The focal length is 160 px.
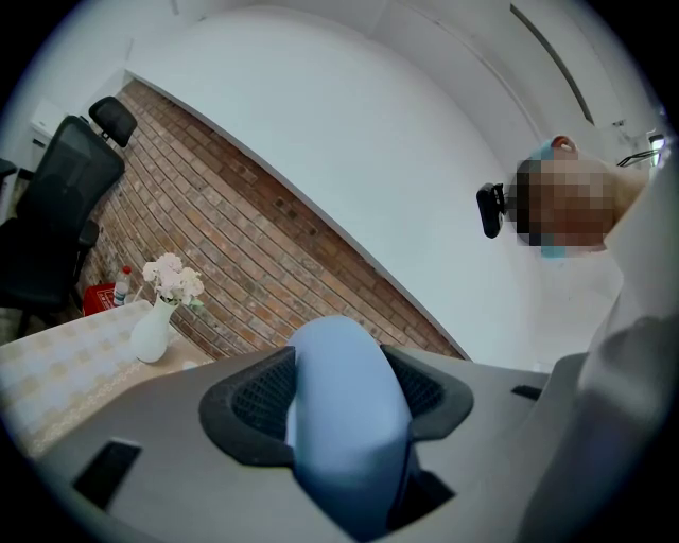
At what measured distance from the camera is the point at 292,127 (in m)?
0.53

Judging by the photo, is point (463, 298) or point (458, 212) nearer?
point (458, 212)

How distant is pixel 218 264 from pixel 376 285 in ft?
2.56

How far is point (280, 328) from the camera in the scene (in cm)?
70.0

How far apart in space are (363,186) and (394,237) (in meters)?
0.25

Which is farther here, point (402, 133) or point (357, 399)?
point (402, 133)

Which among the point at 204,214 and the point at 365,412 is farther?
the point at 204,214

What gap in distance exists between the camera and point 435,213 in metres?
0.68

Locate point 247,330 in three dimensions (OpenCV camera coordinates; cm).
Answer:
(-42.0, 27.5, 65.7)

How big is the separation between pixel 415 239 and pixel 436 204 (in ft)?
0.72

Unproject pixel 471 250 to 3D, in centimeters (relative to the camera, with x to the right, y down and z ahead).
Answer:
(74.8, -11.4, 75.1)

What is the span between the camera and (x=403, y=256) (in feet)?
2.24

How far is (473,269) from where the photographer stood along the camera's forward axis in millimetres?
775

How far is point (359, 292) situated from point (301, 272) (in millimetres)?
305

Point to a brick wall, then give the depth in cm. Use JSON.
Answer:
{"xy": [244, 265], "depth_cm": 65.7}

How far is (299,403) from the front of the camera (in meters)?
0.09

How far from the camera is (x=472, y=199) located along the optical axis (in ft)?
2.31

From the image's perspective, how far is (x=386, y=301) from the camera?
0.86 metres
